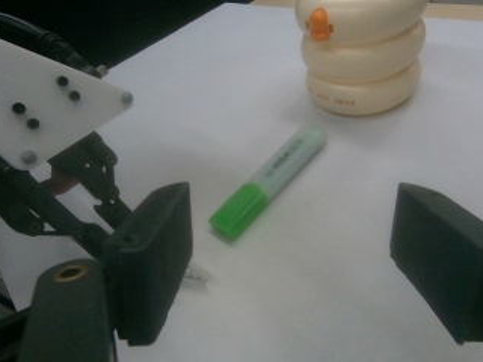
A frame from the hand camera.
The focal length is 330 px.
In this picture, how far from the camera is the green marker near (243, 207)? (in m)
About 0.227 m.
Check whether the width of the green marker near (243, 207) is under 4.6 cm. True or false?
True.
